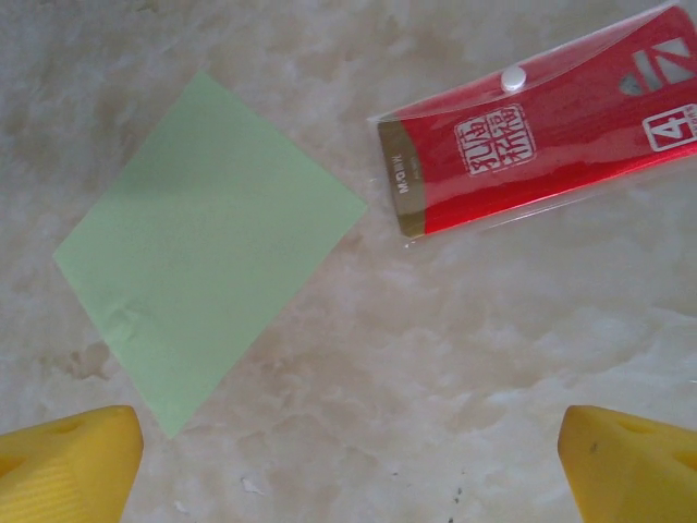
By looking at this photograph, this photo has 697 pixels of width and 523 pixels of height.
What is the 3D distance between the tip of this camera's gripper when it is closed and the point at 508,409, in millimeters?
140

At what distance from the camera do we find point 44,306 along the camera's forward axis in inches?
13.65

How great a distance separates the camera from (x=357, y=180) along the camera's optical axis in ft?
0.865

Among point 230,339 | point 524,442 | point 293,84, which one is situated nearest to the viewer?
point 524,442

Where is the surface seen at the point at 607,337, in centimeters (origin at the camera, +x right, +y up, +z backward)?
(12.0, -3.3, -19.7)

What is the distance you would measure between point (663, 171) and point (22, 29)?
0.596m

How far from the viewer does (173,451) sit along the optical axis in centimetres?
27.1

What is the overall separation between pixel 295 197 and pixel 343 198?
34 millimetres

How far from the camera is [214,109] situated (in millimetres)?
323

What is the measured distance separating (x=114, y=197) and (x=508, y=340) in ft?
1.023

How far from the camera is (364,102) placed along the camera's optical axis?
0.274 metres

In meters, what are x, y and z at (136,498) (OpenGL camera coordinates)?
(-0.137, -0.150, -0.274)

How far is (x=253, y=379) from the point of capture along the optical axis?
26.1cm

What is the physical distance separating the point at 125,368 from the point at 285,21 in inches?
10.92

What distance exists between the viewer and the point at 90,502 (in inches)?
3.03

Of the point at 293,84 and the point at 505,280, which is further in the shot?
the point at 293,84

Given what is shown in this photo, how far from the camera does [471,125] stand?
0.774ft

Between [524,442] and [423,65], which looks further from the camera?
[423,65]

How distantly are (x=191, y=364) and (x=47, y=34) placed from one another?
0.397 metres

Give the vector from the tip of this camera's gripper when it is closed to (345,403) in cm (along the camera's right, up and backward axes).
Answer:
(-0.2, -4.0, -14.3)

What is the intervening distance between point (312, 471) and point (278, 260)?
0.125m

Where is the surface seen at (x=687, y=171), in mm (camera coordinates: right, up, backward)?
(159, 44, -199)

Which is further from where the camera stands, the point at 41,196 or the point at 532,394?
the point at 41,196

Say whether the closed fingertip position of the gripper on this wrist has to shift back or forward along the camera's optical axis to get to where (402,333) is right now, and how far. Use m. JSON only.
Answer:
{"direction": "forward", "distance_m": 0.140}

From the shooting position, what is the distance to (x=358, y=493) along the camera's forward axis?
223 mm

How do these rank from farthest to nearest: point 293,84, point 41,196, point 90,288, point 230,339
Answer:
point 41,196 → point 90,288 → point 293,84 → point 230,339

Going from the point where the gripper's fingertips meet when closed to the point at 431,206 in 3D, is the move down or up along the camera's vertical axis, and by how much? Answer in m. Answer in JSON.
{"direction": "up", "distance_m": 0.068}
